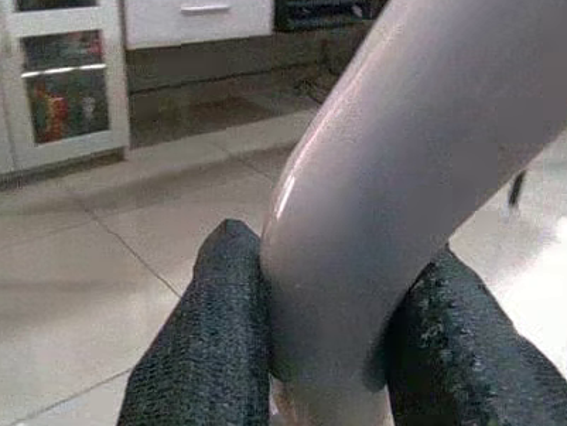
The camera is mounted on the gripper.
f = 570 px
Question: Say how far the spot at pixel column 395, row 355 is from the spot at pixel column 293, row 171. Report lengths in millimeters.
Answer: 28 millimeters.

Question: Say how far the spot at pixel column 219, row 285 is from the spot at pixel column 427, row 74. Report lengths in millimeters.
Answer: 35 millimeters.

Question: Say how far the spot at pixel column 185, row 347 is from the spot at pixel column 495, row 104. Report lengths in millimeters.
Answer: 42 millimeters.

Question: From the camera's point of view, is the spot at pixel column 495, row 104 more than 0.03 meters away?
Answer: Yes.

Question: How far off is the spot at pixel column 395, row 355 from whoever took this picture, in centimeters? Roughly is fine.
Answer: 8 centimeters.

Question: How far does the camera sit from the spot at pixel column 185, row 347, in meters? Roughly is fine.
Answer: 0.06 meters.

